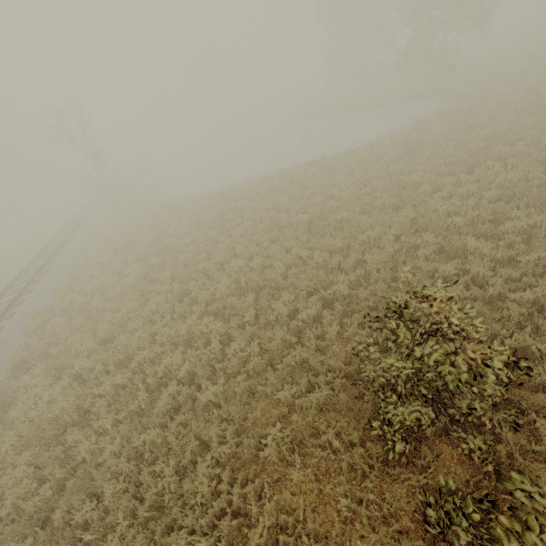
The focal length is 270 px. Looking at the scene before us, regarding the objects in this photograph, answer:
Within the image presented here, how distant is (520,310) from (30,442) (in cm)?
1127

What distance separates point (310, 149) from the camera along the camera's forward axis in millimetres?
22266

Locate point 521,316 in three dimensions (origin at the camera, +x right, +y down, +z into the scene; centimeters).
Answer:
(506, 88, 555)

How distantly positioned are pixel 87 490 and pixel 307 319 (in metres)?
5.66

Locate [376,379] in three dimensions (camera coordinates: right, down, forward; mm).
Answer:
(1655, 1696, 4359)

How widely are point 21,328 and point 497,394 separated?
50.2ft

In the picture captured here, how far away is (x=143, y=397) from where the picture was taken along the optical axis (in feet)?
21.1

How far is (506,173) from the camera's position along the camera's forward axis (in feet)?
32.6

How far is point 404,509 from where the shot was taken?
12.9ft

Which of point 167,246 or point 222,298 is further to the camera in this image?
point 167,246

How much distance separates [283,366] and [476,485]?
3.67 m

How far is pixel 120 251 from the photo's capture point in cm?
1585

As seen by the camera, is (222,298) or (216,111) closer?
(222,298)

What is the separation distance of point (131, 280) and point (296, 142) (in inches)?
818

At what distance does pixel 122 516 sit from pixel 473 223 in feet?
36.6

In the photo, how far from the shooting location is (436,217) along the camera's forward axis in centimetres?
817

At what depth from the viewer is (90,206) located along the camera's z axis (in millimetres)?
27422

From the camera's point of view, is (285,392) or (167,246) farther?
(167,246)

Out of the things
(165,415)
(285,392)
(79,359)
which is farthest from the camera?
(79,359)

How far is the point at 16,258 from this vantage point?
21.4m

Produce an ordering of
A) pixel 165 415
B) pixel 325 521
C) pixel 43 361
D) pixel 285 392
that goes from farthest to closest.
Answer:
pixel 43 361
pixel 165 415
pixel 285 392
pixel 325 521

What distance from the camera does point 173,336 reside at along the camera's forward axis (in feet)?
26.9

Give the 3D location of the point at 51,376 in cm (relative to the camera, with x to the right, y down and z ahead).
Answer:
(-690, 323, 851)
